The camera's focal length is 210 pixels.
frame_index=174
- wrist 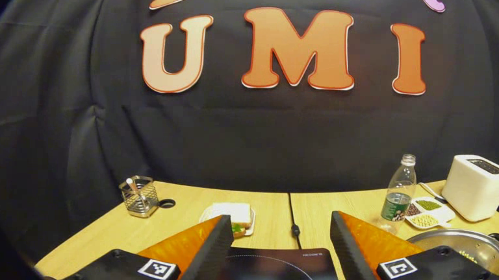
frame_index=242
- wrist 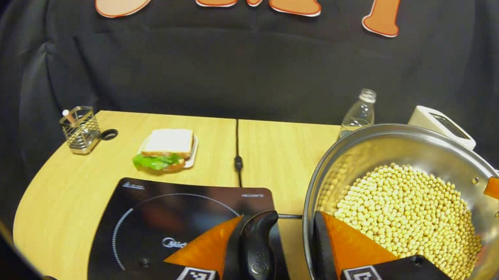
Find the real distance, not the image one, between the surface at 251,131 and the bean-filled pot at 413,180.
Roughly 44.8cm in a straight line.
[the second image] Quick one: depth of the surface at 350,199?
Roughly 20.0cm.
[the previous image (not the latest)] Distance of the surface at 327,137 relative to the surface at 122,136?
It comes to 78.7cm.
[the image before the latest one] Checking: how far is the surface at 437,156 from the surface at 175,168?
104.3cm or so.
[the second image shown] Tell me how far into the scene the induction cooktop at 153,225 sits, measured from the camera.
Depth: 26.1cm.
